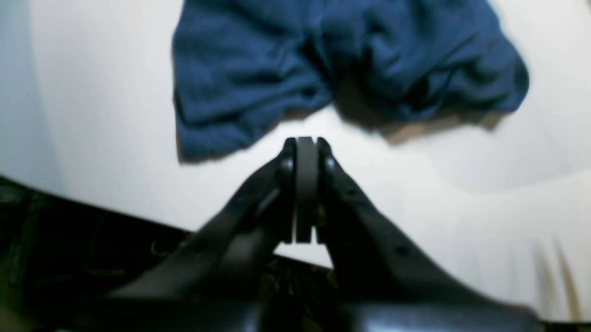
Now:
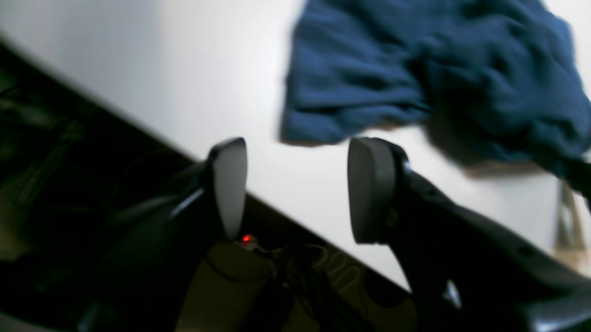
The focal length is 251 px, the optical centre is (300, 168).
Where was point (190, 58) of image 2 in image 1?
[66, 104]
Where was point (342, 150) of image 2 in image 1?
[254, 153]
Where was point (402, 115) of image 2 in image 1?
[307, 102]
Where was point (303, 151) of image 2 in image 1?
[212, 166]
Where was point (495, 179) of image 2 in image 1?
[423, 139]
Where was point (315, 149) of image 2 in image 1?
[224, 160]
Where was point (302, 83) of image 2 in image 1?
[188, 99]
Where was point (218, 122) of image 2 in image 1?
[113, 160]
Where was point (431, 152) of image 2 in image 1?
[348, 129]
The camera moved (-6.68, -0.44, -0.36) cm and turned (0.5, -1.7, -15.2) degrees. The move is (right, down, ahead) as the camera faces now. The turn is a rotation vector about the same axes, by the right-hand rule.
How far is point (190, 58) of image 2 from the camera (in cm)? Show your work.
Match in image 1: (66, 104)
Lens distortion: small
With the camera's turn undone = (66, 104) rotated by (-0.5, 1.7, 15.2) degrees = (104, 51)
Disparity in x = 104 - 190 = -86 px
Pixels from centre = 104 - 300 = -196 px
Depth = (focal length × move right - pixels from centre × move ahead) / disparity = (251 × (-6.68) - (-196) × (-0.36)) / (-86) = (-1676.68 - 70.56) / (-86) = -1747.24 / (-86) = 20.3 cm
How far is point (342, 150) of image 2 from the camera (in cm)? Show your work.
Match in image 1: (254, 153)
Lens distortion: small
With the camera's turn undone = (254, 153) rotated by (-0.5, 1.7, 15.2) degrees = (267, 145)
Disparity in x = 267 - 342 = -75 px
Pixels from centre = 267 - 300 = -33 px
Depth = (focal length × move right - pixels from centre × move ahead) / disparity = (251 × (-6.68) - (-33) × (-0.36)) / (-75) = (-1676.68 - 11.88) / (-75) = -1688.56 / (-75) = 22.5 cm
